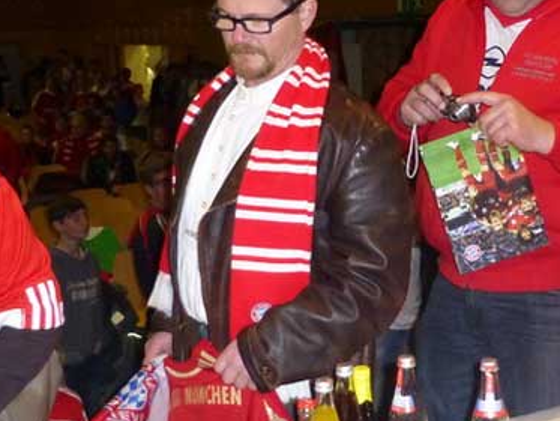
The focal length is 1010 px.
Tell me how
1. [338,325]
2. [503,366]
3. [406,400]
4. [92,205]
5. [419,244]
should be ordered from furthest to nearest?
[92,205] > [419,244] > [503,366] > [338,325] > [406,400]

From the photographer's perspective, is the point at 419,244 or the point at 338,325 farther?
the point at 419,244

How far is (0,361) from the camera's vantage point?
6.11 ft

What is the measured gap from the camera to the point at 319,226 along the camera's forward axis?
2.23 meters

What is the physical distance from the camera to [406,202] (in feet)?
7.29

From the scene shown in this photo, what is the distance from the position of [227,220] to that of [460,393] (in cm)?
82

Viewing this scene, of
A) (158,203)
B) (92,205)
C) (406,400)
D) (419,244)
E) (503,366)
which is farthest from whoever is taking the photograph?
(92,205)

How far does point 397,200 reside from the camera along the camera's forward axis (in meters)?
2.20

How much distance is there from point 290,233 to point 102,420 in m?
0.60

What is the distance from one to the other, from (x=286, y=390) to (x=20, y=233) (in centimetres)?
69

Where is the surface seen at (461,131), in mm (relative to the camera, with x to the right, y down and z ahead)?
(430, -188, 2421)

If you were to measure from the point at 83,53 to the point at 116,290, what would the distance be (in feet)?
48.5

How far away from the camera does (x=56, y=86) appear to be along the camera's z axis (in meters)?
14.9

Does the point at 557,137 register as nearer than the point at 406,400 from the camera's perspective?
No

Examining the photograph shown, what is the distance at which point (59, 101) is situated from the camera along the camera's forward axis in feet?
43.5

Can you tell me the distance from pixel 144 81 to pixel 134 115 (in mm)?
2971

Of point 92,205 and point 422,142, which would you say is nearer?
point 422,142

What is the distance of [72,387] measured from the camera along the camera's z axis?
13.5 ft

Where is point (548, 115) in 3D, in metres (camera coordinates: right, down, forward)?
(0.64, -0.23, 2.44)

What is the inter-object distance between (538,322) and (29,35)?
1766 cm

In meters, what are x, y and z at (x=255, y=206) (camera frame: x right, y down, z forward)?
(-0.05, -0.01, 2.17)

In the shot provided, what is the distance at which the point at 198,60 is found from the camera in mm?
12963

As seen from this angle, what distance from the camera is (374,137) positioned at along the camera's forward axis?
220 cm
